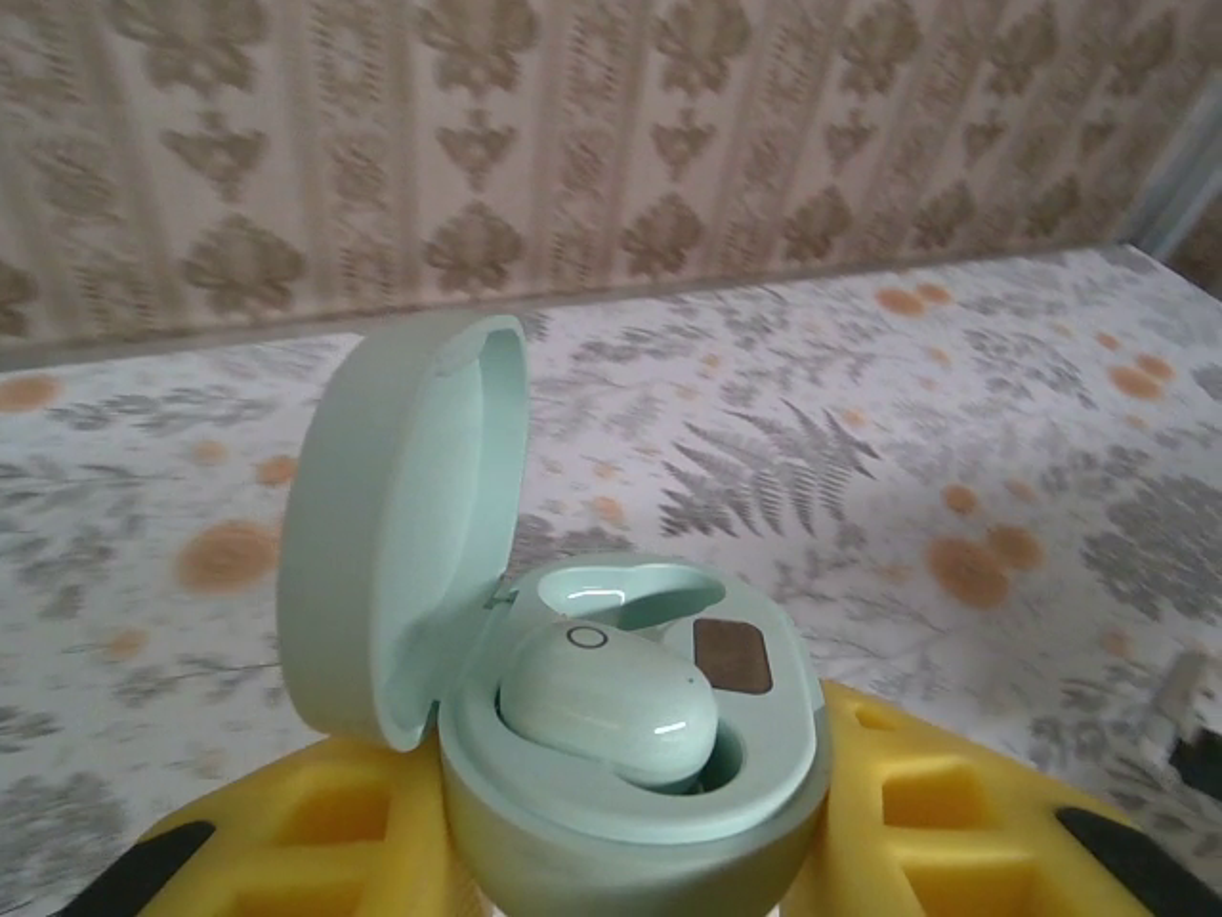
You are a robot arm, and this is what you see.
> Please estimate the real-world length of the seated earbud, taking its longest visible dimension. Give it in meters. Roughly is fine.
0.02 metres
> depth of the charging case
(A) 0.04 metres (B) 0.08 metres (C) 0.02 metres
(B) 0.08 metres
